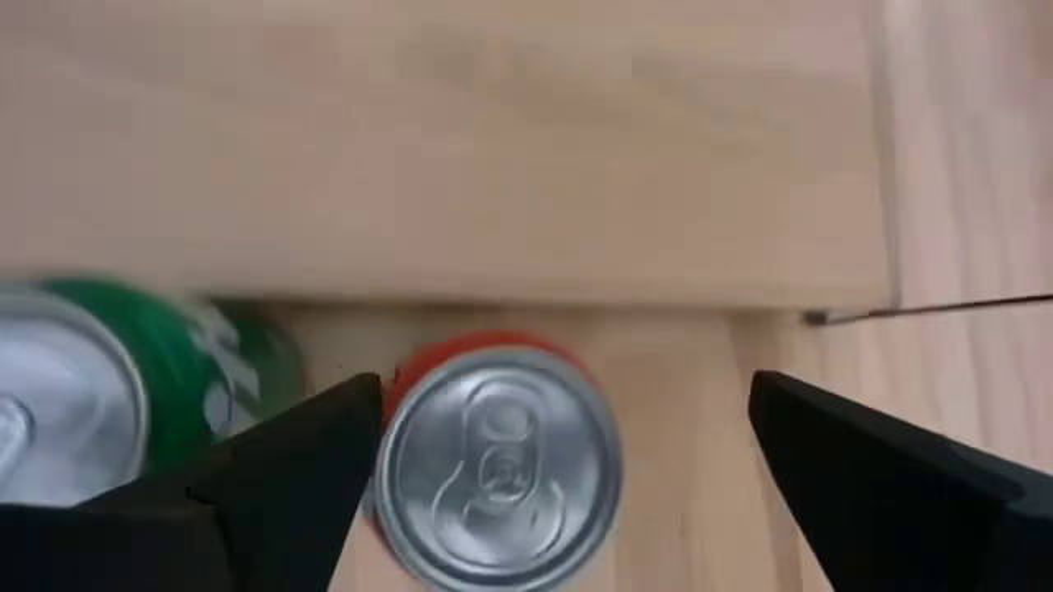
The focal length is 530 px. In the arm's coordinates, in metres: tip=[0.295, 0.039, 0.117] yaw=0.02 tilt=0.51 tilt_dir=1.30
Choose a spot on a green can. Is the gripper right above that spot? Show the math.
Green can: at (115, 403)
Going straight down, the gripper lands at: (560, 388)
Offset right in the image ~ -0.092 m
Offset up in the image ~ -0.003 m
Image right, in the arm's axes = (cos(yaw), sin(yaw)) = (cos(0.02), sin(0.02)) = (1.000, 0.020)
Image up, in the arm's axes = (-sin(yaw), cos(yaw)) = (-0.020, 1.000)
Move = offset right * image right + offset up * image up = -0.092 * (1.000, 0.020) + (-0.003) * (-0.020, 1.000) = (-0.092, -0.005) m
New position = tip + move = (0.295, 0.039) + (-0.092, -0.005) = (0.203, 0.034) m
Distance to move = sqrt((-0.092)**2 + (-0.005)**2) = 0.092 m
Lined up (within 0.02 m)? 0.092 >= 0.02, so no
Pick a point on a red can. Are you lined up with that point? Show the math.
Red can: at (497, 461)
Going straight down, the gripper lands at: (560, 388)
Offset right in the image ~ -0.013 m
Offset up in the image ~ -0.016 m
Image right, in the arm's axes = (cos(yaw), sin(yaw)) = (cos(0.02), sin(0.02)) = (1.000, 0.020)
Image up, in the arm's axes = (-sin(yaw), cos(yaw)) = (-0.020, 1.000)
Move = offset right * image right + offset up * image up = -0.013 * (1.000, 0.020) + (-0.016) * (-0.020, 1.000) = (-0.013, -0.016) m
New position = tip + move = (0.295, 0.039) + (-0.013, -0.016) = (0.282, 0.023) m
Distance to move = sqrt((-0.013)**2 + (-0.016)**2) = 0.021 m
Lined up (within 0.02 m)? 0.021 >= 0.02, so no
